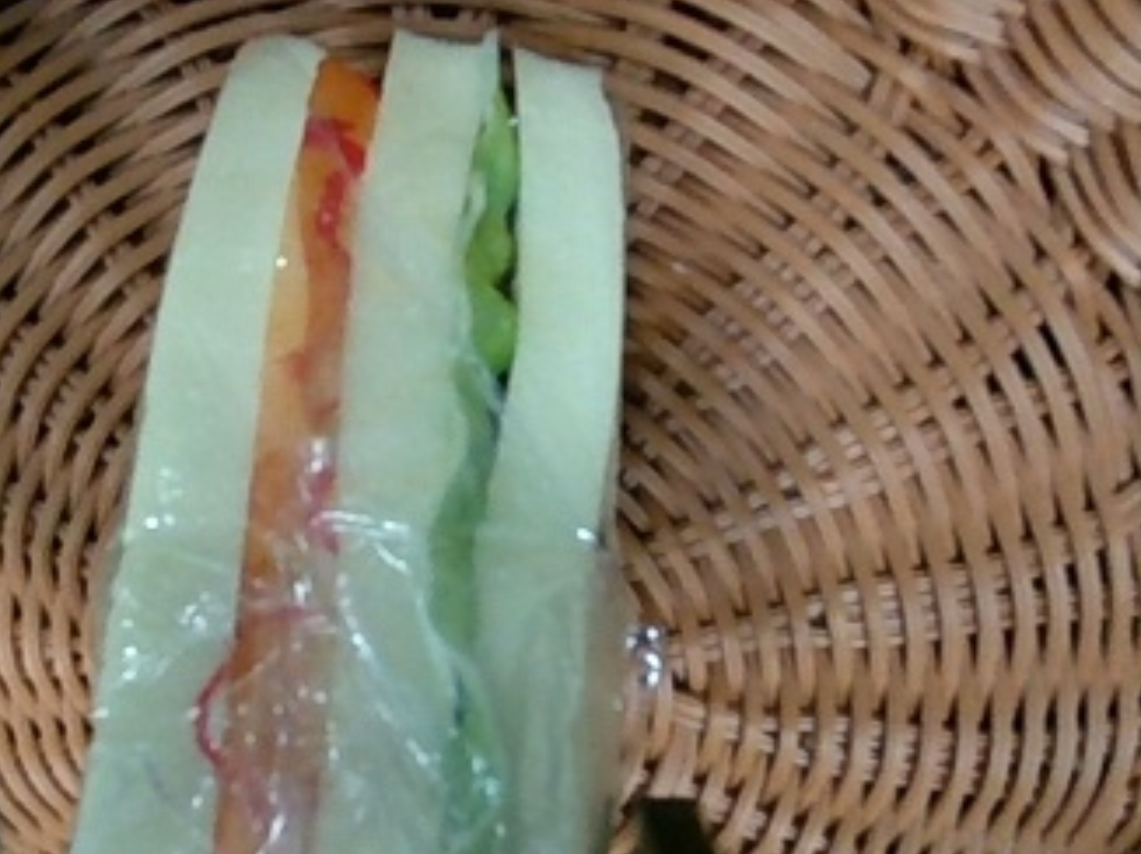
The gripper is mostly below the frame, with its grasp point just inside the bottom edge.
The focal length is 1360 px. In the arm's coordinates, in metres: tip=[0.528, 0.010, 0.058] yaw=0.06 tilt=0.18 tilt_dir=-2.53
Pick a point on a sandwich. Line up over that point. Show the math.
Sandwich: at (369, 712)
Going straight down, the gripper lands at: (381, 847)
Error right in the image ≈ 0.006 m
Error up in the image ≈ 0.032 m
Image right, in the arm's axes = (cos(yaw), sin(yaw)) = (cos(0.06), sin(0.06)) = (0.998, 0.060)
Image up, in the arm's axes = (-sin(yaw), cos(yaw)) = (-0.060, 0.998)
Move = error right * image right + error up * image up = 0.006 * (0.998, 0.060) + 0.032 * (-0.060, 0.998) = (0.004, 0.032) m
New position = tip + move = (0.528, 0.010) + (0.004, 0.032) = (0.532, 0.042) m
Length of the move = sqrt(0.004^2 + 0.032^2) = 0.032 m
Lined up before moving (within 0.02 m)? 0.032 >= 0.02, so no
